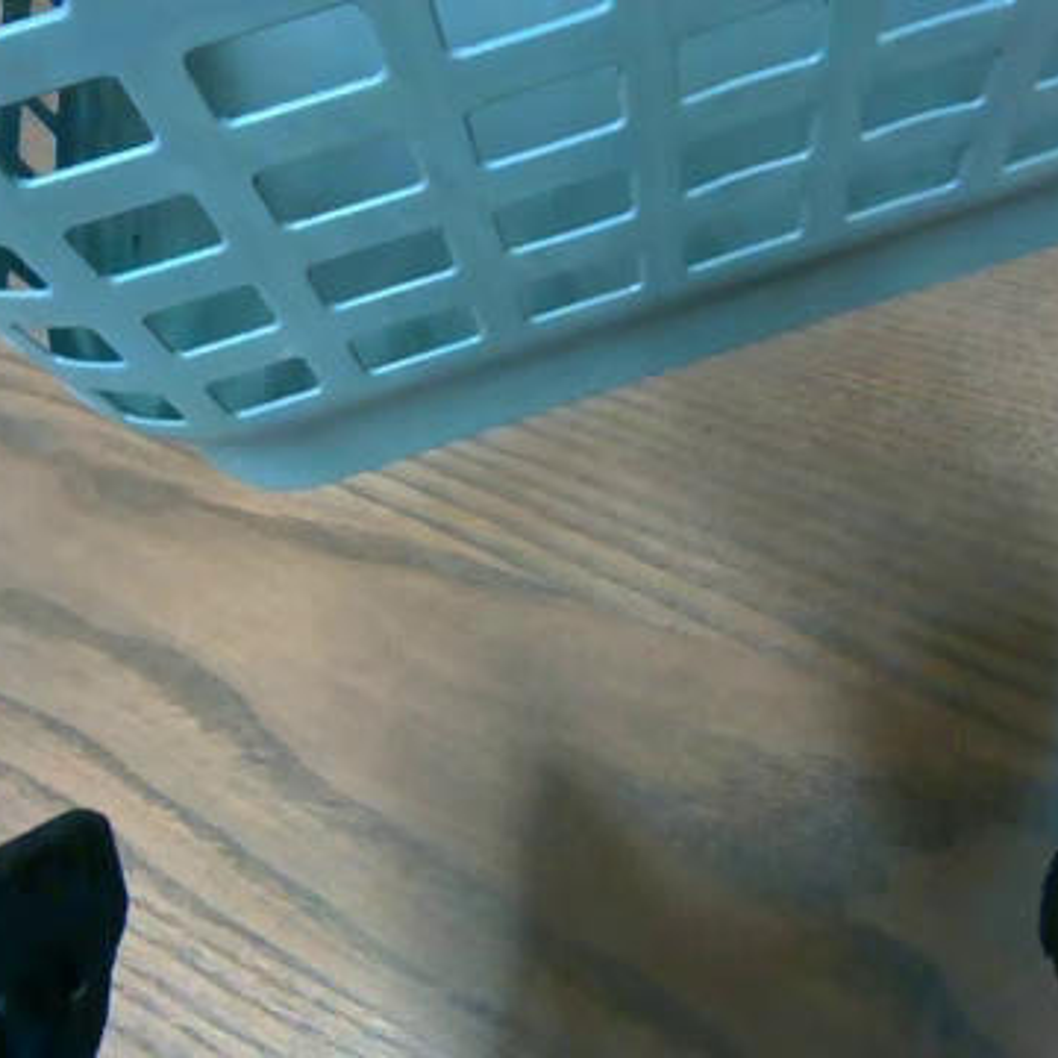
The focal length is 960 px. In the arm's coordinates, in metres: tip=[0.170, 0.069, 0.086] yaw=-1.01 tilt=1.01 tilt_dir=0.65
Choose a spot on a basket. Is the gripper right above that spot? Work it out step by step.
Basket: at (345, 224)
Where the gripper would land: (649, 980)
Gap right in the picture ≈ -0.041 m
Gap up in the picture ≈ 0.107 m
Picture right, in the arm's axes = (cos(yaw), sin(yaw)) = (cos(-1.01), sin(-1.01)) = (0.532, -0.847)
Picture up, in the arm's axes = (-sin(yaw), cos(yaw)) = (0.847, 0.532)
Move = gap right × picture right + gap up × picture up = -0.041 × (0.532, -0.847) + 0.107 × (0.847, 0.532) = (0.069, 0.092) m
New position = tip + move = (0.170, 0.069) + (0.069, 0.092) = (0.239, 0.161) m
Distance to move = √(0.069² + 0.092²) = 0.115 m
Lined up (within 0.02 m)? 0.115 ≥ 0.02, so no
